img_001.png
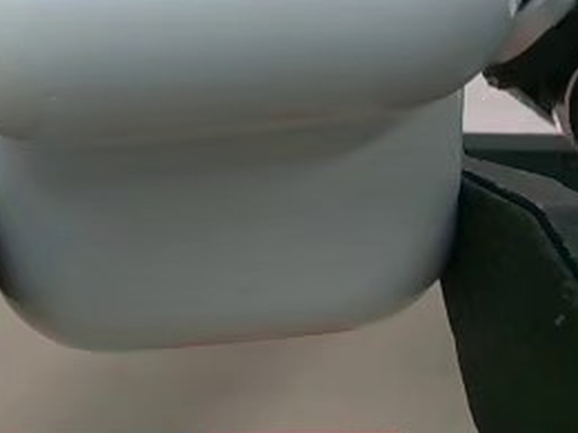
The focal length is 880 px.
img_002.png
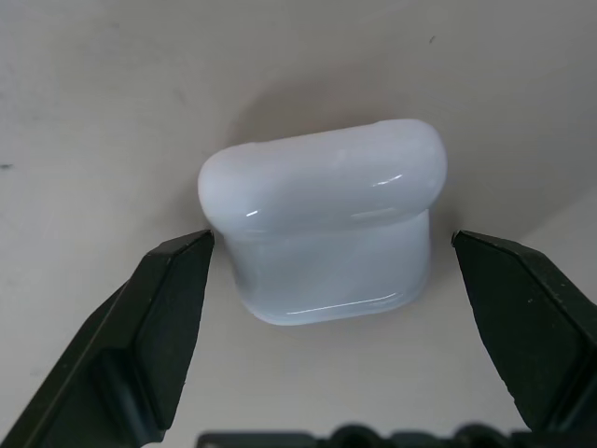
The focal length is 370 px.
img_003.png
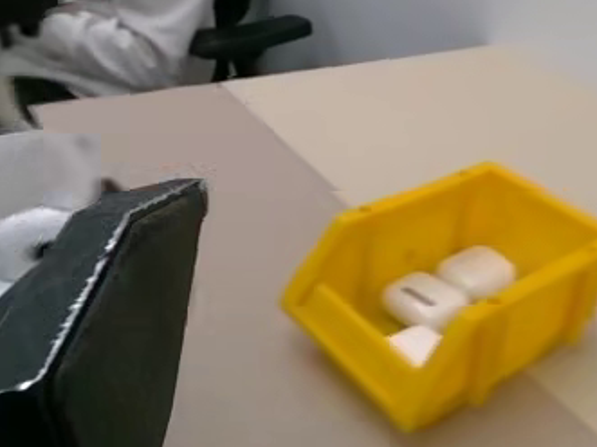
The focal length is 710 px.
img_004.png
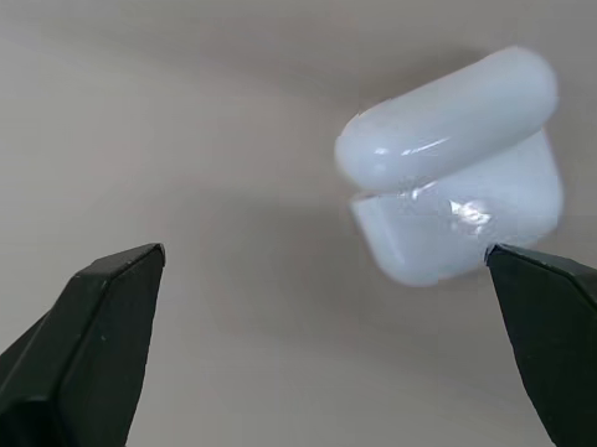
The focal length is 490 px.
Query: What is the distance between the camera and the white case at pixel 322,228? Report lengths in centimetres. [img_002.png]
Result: 8.0
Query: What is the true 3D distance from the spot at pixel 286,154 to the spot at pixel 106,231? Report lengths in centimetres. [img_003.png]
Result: 58.8
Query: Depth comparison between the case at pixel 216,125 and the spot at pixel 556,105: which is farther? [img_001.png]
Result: spot at pixel 556,105
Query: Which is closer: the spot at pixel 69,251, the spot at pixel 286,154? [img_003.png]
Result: spot at pixel 69,251
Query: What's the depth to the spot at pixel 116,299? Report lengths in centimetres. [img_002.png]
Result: 6.6
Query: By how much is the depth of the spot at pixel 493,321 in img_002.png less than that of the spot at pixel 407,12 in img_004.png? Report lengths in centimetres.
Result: 3.3
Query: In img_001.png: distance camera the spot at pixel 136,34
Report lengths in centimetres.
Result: 7.0
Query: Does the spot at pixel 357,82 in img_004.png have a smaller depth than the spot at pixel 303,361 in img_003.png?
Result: yes
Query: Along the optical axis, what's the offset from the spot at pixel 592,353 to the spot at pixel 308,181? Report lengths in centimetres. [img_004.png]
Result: 4.4
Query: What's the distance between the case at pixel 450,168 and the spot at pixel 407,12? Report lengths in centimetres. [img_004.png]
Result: 4.0
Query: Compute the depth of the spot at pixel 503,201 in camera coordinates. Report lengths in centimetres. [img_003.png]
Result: 49.6
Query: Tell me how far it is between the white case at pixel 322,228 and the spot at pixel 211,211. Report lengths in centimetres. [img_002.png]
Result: 2.4
